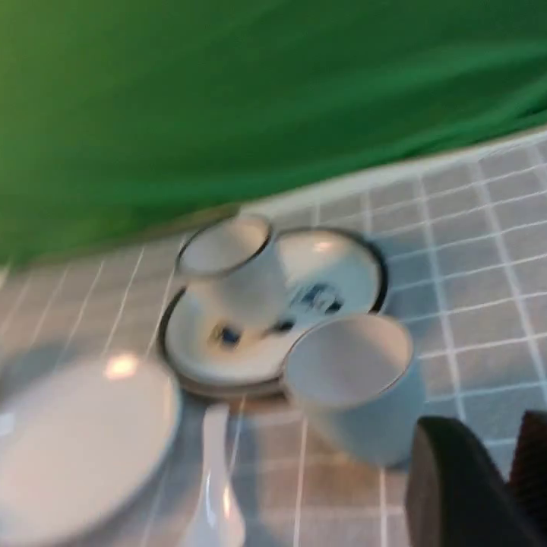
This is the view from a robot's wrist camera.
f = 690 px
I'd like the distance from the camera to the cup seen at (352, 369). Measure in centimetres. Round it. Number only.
40
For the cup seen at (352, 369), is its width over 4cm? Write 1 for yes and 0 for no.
1
